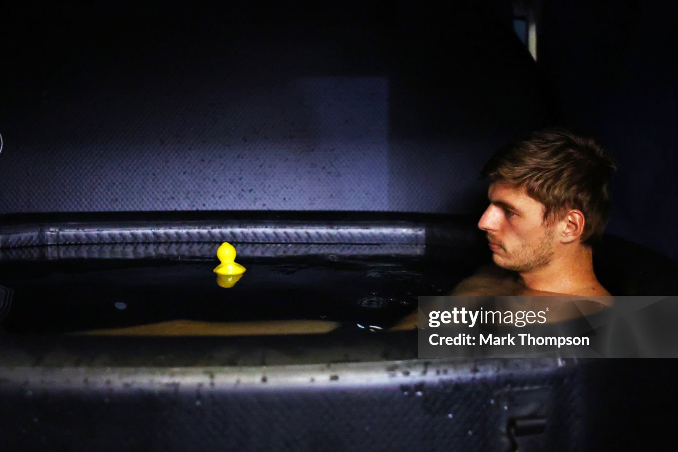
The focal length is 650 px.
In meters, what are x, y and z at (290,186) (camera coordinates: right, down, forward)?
(-0.22, -0.18, 3.03)

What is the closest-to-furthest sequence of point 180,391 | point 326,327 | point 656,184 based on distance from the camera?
point 180,391 < point 326,327 < point 656,184

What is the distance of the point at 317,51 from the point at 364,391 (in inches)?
95.4

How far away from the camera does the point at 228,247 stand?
81.4 inches

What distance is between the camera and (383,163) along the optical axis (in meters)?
3.03

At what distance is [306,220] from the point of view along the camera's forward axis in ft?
8.13

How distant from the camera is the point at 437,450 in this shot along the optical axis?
97 centimetres

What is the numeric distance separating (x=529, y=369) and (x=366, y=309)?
80cm

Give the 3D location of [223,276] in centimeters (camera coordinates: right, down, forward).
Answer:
(-36, 16, 205)

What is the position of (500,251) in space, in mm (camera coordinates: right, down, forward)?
(392, 63, 1593)

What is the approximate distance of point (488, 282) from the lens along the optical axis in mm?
1845

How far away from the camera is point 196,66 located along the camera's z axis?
3.08 metres

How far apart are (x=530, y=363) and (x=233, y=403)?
441 mm

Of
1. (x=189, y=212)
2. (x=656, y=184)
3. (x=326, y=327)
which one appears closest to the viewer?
(x=326, y=327)

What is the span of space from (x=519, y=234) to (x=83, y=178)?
2.16 m

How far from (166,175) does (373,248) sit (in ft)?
3.73

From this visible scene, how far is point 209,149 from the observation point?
3022mm

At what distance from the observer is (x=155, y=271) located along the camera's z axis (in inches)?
85.4

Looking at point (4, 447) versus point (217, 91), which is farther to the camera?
point (217, 91)

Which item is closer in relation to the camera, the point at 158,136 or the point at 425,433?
the point at 425,433

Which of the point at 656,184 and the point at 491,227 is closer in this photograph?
the point at 491,227

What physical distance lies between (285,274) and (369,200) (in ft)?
3.32

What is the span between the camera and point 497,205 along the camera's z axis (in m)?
1.57
